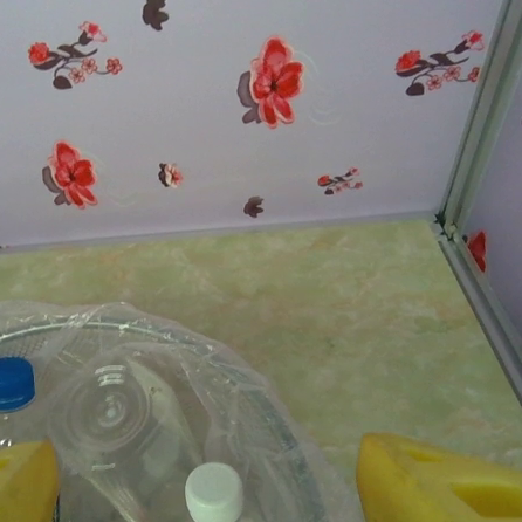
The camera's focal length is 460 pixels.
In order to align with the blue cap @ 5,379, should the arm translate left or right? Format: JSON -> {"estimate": "left"}
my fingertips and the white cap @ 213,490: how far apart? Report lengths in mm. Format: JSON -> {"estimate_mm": 173}
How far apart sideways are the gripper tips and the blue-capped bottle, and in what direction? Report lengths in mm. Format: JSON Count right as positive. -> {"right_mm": -112}
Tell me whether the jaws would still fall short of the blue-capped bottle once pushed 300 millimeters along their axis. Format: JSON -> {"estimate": false}
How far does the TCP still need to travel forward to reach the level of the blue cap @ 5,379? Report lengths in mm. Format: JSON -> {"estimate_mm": 146}
